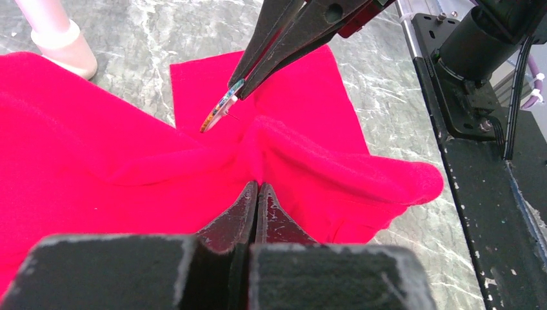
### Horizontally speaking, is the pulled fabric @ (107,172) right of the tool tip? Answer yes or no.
No

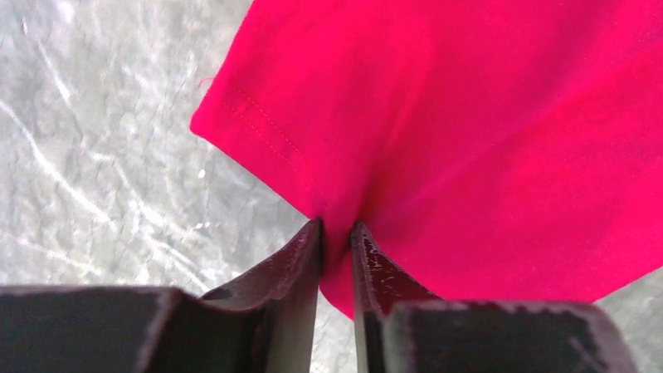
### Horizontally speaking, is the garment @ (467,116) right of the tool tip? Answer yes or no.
Yes

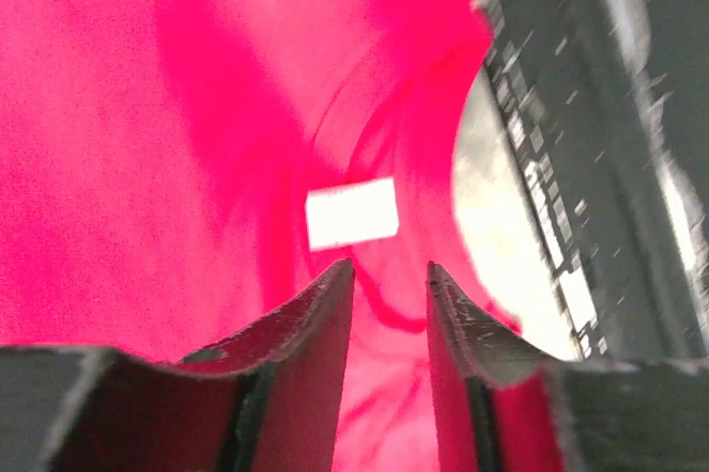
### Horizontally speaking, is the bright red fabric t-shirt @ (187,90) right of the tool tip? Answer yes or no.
No

